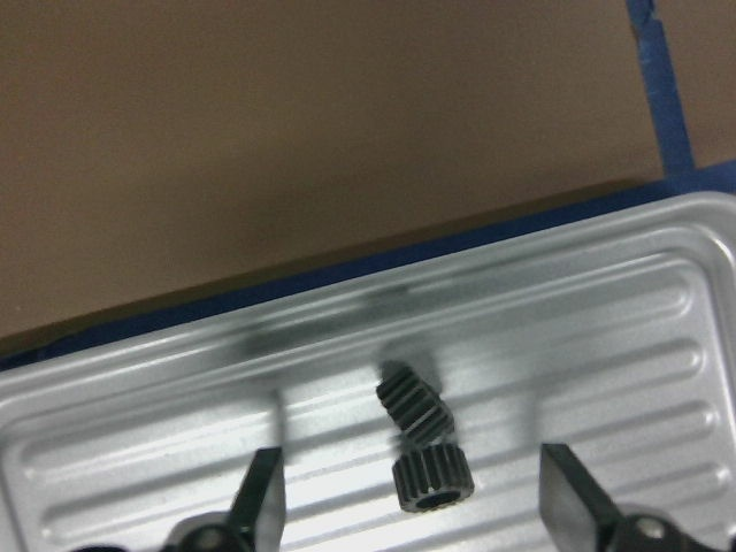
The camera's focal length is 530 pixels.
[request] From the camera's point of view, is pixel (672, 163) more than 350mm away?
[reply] No.
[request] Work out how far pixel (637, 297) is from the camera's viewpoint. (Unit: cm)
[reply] Around 16.4cm.
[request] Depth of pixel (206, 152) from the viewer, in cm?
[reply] It's about 15.8cm away.
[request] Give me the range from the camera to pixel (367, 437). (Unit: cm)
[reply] Looks like 16.2cm.
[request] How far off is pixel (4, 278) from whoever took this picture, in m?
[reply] Roughly 0.157m from the viewpoint.
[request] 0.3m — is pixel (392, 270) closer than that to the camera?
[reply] Yes.
